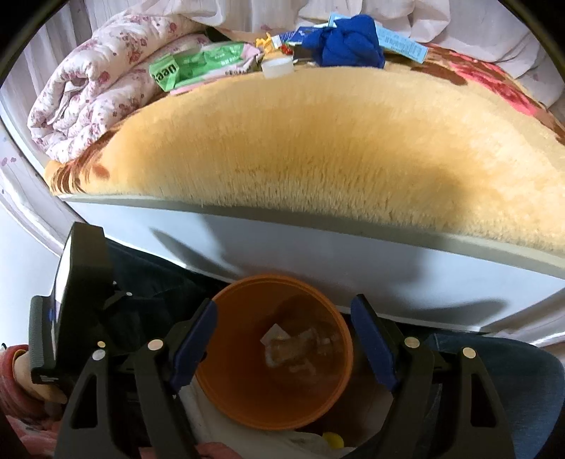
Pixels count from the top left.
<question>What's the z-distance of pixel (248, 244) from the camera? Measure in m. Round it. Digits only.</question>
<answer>0.30</answer>
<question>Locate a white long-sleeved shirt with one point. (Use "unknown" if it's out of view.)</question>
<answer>unknown</answer>
